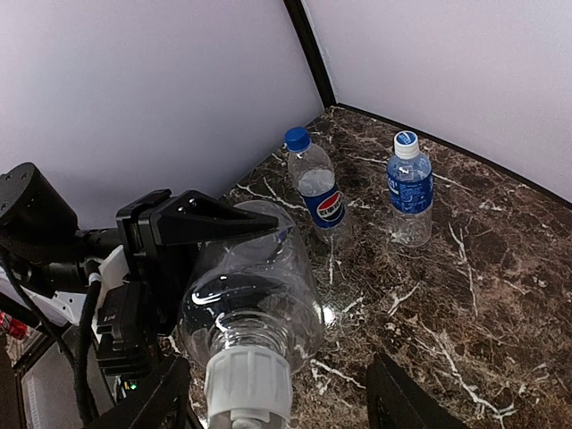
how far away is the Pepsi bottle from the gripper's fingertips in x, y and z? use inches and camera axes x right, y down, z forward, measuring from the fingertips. (2.3, -3.5, 13.1)
